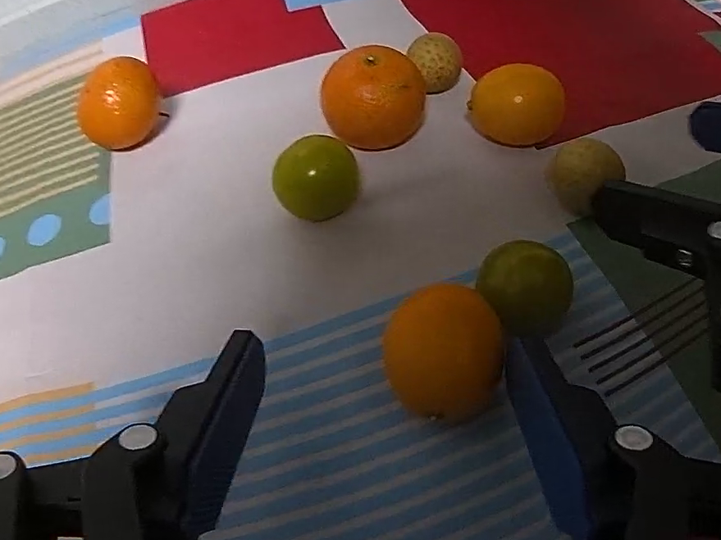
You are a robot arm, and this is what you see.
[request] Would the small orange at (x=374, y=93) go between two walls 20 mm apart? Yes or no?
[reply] no
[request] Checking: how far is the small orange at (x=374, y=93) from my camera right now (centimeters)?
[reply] Estimated at 17.9 cm.
